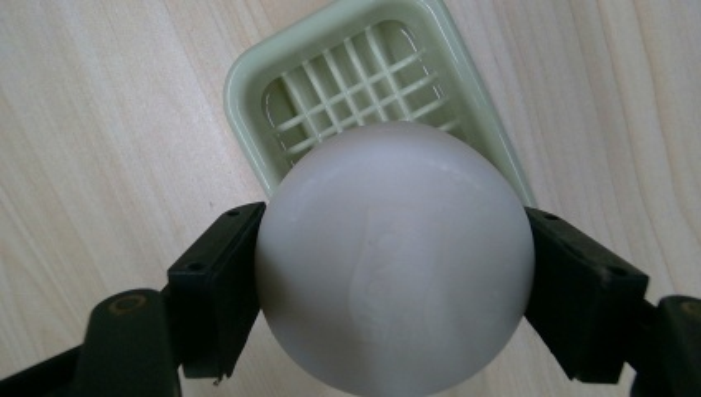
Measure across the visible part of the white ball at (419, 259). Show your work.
Actual span ≈ 6.0 cm
Edge pixels: (257, 259), (533, 259)
Span in pixels = 533 − 257 = 276 px
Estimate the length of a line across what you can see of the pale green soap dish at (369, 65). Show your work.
Actual span ≈ 8.9 cm
Edge pixels: (225, 94), (489, 102)
Span in pixels = √((489 − 225)² + (102 − 94)²) = 264 px
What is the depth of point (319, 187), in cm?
7.1
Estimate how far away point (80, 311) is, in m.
0.170
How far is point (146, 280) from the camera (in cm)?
16.7
